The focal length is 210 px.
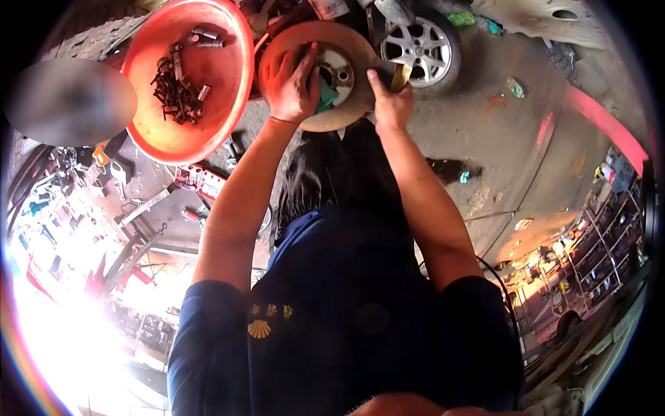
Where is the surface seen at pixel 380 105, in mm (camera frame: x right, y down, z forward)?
(95, -199, 374)

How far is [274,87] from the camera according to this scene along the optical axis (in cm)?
32.8

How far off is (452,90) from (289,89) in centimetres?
108.9

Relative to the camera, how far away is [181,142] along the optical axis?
393 millimetres

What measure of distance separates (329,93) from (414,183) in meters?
0.23

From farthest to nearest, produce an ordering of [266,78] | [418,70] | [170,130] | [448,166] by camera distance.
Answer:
[448,166], [418,70], [170,130], [266,78]

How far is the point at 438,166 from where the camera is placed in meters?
1.44

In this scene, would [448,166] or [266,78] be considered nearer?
[266,78]

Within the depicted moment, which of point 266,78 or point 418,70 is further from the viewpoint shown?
point 418,70

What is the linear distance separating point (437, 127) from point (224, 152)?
1.45 m

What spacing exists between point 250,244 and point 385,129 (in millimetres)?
326

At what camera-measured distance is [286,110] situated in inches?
13.97

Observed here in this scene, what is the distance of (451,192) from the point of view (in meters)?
1.61

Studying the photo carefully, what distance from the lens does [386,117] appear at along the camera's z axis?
367mm

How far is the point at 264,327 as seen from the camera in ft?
0.59

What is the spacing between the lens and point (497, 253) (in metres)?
2.37

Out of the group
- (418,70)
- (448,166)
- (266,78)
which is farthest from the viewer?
(448,166)

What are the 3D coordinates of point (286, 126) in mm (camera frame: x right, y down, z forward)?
(-83, -151, 370)

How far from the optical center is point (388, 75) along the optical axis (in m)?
0.36

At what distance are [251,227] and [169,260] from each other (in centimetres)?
322.6

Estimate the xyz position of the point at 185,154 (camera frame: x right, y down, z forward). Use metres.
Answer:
(-0.303, -0.110, 0.355)

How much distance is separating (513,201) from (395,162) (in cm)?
224.0
